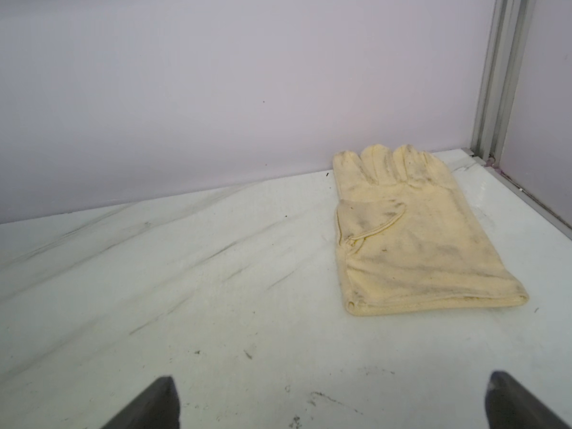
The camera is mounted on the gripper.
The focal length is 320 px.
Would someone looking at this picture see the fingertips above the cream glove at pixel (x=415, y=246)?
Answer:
no
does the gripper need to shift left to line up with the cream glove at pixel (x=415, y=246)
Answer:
no
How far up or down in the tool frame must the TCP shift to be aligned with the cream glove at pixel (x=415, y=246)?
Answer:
6.6 cm down
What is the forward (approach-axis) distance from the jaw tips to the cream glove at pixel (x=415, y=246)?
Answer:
17.7 cm
